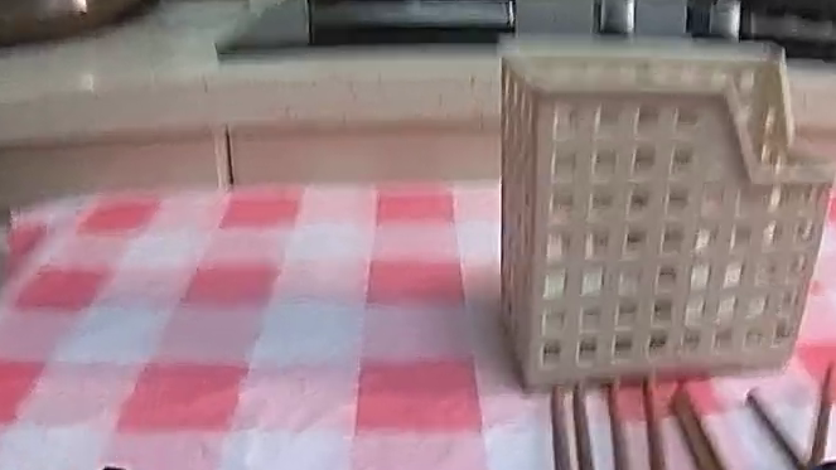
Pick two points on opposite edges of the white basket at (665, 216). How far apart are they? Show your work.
Actual size ≈ 15.8 cm
Edge pixels: (669, 51), (669, 371)
Apparent size = 371 - 51 = 320 px
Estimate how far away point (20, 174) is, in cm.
56.9
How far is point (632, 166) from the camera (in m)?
0.32
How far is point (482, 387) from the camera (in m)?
0.37
